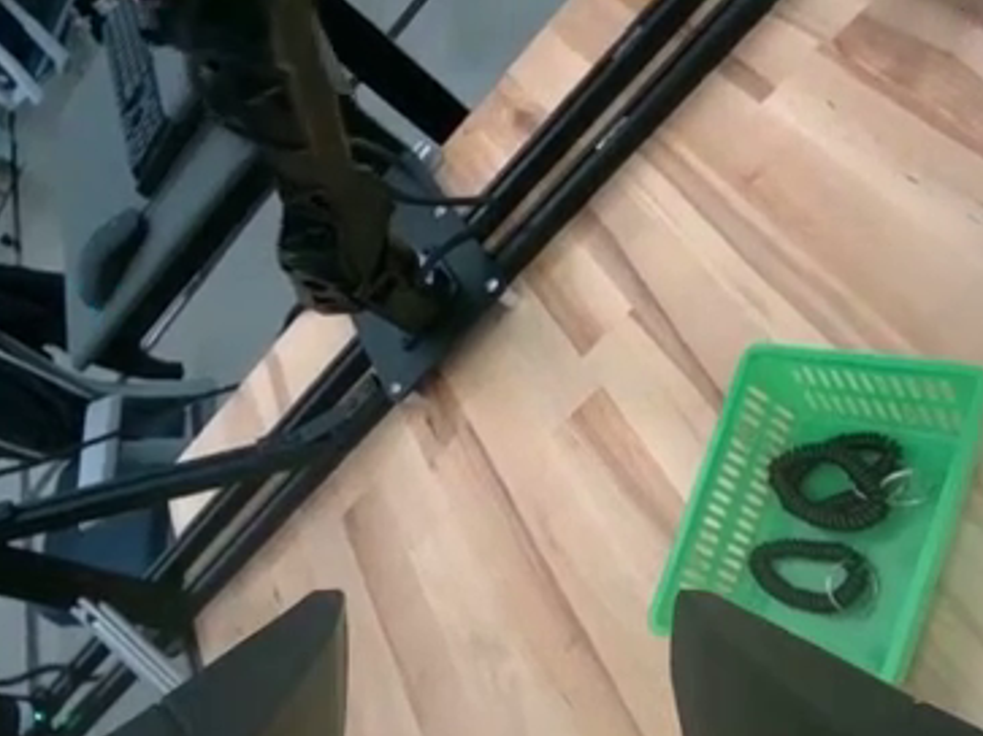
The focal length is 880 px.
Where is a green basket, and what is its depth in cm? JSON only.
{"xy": [811, 393], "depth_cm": 44.0}
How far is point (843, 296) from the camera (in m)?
0.471
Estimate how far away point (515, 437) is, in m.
0.603
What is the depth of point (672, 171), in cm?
58.0
